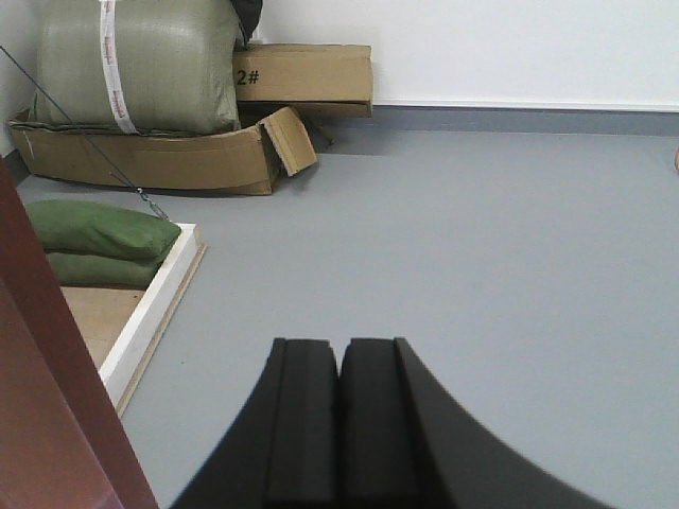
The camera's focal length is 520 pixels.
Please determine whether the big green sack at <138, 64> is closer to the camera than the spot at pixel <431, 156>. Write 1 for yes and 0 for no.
1

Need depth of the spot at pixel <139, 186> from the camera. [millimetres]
roughly 1872 millimetres

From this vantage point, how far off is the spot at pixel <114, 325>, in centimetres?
roughly 135.7 centimetres

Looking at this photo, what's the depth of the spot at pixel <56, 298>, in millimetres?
roughly 403 millimetres

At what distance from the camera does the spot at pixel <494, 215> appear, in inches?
roughly 68.3 inches

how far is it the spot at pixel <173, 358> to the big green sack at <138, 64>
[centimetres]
roughly 91.4 centimetres

